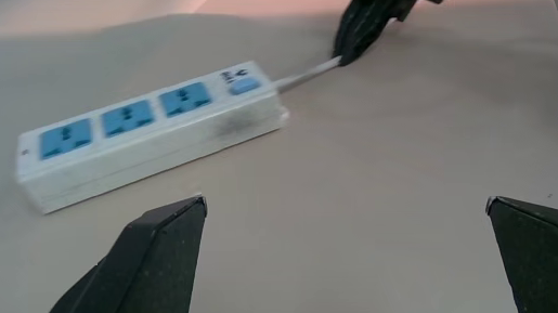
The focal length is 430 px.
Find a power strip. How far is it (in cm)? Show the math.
Position in the image: (80, 157)
Endpoints: (18, 179), (276, 88)
Size in pixels = √((276 - 18)² + (179 - 88)²) = 274 px
Real size ≈ 17.7 cm
Distance = focal length · real size / size in pixels = 430 · 17.7 / 274 = 27.8 cm
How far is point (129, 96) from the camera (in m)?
0.379
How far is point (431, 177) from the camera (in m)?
0.271
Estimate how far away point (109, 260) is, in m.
0.070
